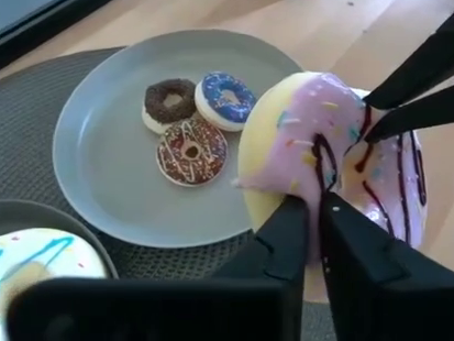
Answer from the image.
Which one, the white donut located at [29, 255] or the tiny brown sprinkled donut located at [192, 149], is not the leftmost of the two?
The tiny brown sprinkled donut

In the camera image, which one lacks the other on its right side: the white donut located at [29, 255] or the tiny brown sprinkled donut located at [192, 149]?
The tiny brown sprinkled donut

